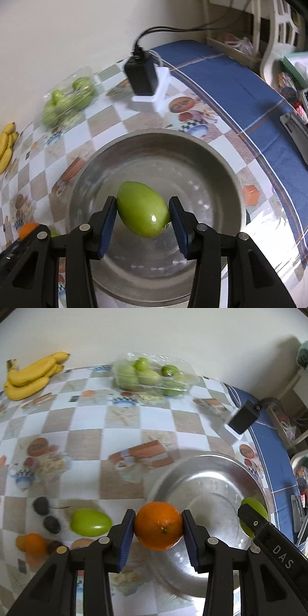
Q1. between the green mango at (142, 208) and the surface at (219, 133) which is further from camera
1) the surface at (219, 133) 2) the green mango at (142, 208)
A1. 1)

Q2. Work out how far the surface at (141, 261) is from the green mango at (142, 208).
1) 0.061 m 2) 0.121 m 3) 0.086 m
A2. 2)

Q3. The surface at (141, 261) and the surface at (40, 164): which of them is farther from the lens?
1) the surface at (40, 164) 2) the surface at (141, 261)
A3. 1)

